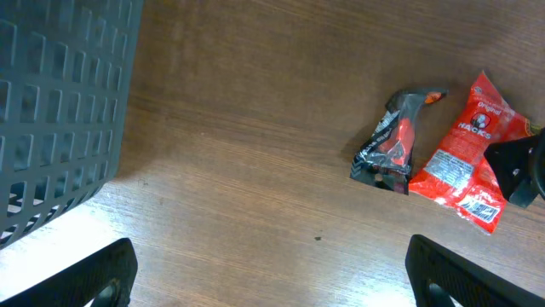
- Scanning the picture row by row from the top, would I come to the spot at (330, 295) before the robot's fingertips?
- No.
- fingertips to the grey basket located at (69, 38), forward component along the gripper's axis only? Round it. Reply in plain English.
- The along-axis distance from the fingertips to the grey basket located at (69, 38) works out to 17 centimeters.
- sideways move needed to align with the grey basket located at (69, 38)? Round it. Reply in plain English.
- The left-right offset of the grey basket located at (69, 38) with respect to the end effector is 17 centimeters left.
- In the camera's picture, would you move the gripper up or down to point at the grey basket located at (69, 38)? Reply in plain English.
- In the wrist camera image, pointing straight at the grey basket located at (69, 38) requires the gripper to move up.
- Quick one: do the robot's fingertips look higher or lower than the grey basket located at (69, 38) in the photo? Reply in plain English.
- The robot's fingertips are lower in the photo.
